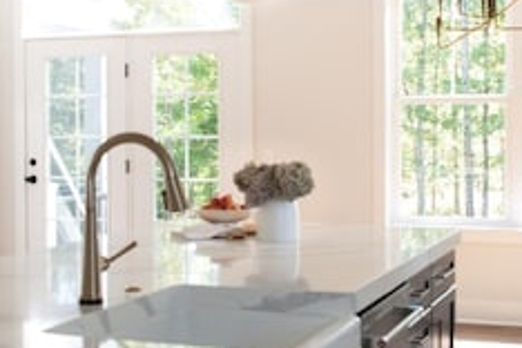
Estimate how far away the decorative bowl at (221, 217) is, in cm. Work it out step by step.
Endpoints: (197, 215), (251, 215)
Real span ≈ 20.7 cm
Apparent span = 251 - 197 = 54 px
Focal length ≈ 990 px
Distance from the camera = focal length × real span / apparent span = 990 × 20.7 / 54 = 379.5 cm
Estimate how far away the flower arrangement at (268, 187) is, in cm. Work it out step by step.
Endpoints: (236, 187), (313, 175)
Real span ≈ 26.7 cm
Apparent span = √((313 - 236)² + (187 - 175)²) = 78 px
Distance from the camera = focal length × real span / apparent span = 990 × 26.7 / 78 = 338.9 cm
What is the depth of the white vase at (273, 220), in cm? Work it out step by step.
Endpoints: (254, 222), (298, 222)
Real span ≈ 15.5 cm
Apparent span = 298 - 254 = 44 px
Distance from the camera = focal length × real span / apparent span = 990 × 15.5 / 44 = 348.8 cm
